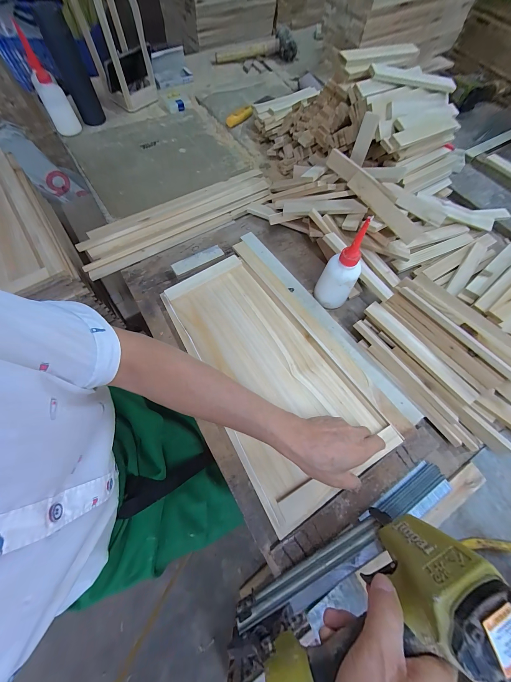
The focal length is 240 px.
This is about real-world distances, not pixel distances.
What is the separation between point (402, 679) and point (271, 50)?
1.398 meters

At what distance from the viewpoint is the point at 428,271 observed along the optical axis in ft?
1.623

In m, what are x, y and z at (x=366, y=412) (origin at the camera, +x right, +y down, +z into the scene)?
(0.174, 0.111, 0.382)

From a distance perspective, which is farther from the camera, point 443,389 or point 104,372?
point 443,389

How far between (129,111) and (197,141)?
25.1cm

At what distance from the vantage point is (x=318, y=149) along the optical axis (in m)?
0.583

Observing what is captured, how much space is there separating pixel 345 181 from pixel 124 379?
20.34 inches

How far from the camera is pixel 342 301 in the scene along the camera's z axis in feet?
1.449

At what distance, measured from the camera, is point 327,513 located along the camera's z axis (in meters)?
0.323

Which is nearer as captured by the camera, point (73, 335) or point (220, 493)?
point (73, 335)

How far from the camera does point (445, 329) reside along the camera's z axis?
15.27 inches

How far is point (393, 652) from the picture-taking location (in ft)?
0.543

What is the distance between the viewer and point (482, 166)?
62.5cm

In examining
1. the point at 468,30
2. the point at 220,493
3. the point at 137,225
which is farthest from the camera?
the point at 468,30

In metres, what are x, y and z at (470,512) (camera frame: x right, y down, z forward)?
(0.298, 0.238, 0.340)

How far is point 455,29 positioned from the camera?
2.646ft

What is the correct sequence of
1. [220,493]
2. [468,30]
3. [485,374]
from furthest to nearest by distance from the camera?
[468,30] > [220,493] > [485,374]

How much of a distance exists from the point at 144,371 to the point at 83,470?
4.02 inches

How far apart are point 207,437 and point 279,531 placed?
6.06 inches

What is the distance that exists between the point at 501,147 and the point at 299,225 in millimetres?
640

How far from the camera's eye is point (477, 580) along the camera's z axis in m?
0.177

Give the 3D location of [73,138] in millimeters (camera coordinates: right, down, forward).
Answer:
(-536, -596, 720)

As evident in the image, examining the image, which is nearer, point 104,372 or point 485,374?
point 104,372
